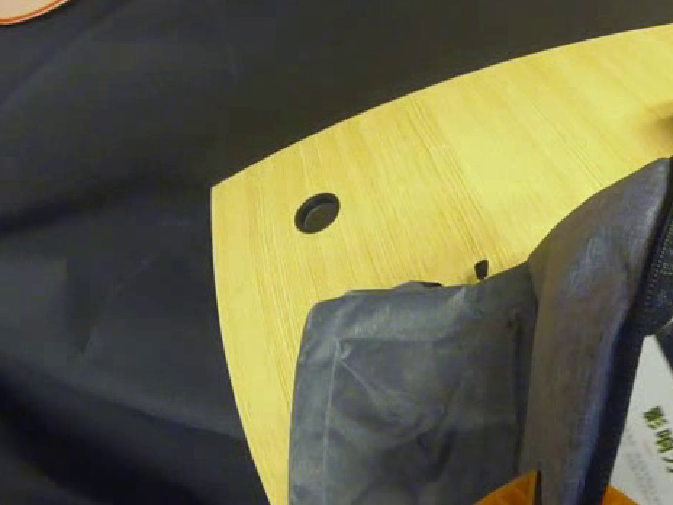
Camera-to-grey schoolbag near [409, 399] range? A rough figure will do. Say it as you would aloud. thirty-three centimetres
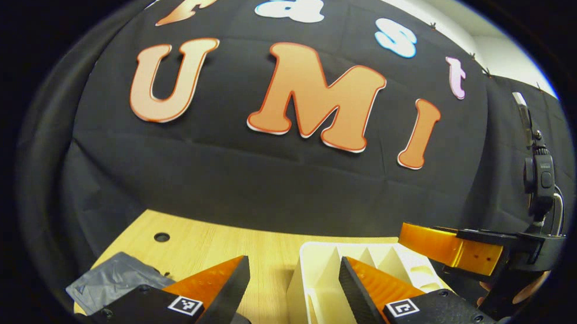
Camera-to-point at [210, 77] range? A rough figure will do. Say it as you would aloud. forty-five centimetres
